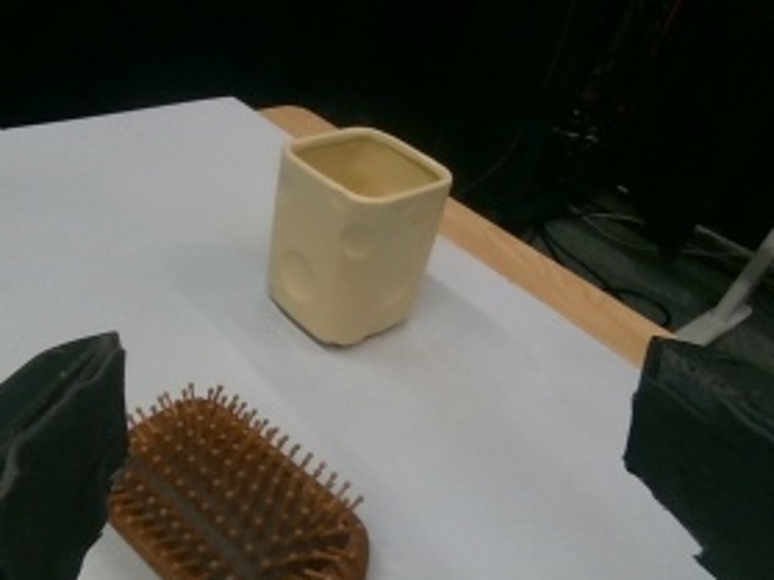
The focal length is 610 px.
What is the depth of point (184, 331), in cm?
37.9
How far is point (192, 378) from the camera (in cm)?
34.9
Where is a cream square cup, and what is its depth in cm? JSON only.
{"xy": [334, 278], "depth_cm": 34.5}
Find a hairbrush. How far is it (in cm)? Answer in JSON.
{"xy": [239, 523], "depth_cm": 25.1}
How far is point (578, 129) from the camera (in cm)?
169.0
